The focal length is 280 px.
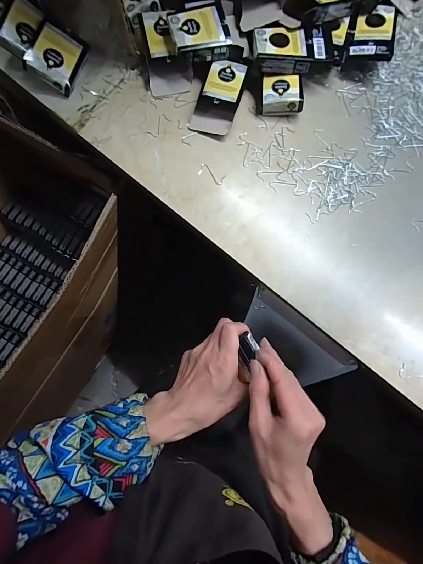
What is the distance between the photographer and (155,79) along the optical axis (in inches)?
14.99

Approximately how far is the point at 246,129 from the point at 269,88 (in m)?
0.055

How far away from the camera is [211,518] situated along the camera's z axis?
9.59 inches

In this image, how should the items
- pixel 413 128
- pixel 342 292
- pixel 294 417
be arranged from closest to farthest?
pixel 294 417 < pixel 342 292 < pixel 413 128

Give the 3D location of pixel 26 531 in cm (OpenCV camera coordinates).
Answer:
(-16.6, 22.3, 25.3)

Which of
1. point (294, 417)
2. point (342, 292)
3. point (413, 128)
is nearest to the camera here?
point (294, 417)

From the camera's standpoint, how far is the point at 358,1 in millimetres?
371

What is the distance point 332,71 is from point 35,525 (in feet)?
2.075

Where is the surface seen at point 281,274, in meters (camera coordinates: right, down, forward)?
(0.084, -0.010, 0.341)

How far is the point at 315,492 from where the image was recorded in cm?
29.4

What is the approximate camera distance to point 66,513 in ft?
0.963

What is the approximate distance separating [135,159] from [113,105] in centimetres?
8.9

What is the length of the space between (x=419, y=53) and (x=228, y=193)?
0.350 meters

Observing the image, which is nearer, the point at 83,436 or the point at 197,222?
the point at 83,436

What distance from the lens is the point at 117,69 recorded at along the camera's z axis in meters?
0.393

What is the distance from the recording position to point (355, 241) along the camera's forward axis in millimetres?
353

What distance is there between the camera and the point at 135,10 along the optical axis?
1.220 feet

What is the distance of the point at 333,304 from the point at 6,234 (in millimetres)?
747

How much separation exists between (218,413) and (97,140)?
0.366 m

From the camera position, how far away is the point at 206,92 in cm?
36.2

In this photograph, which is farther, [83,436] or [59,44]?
[59,44]

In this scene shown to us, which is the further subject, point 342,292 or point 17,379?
point 17,379

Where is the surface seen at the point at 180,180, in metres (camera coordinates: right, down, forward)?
(-0.039, -0.129, 0.362)
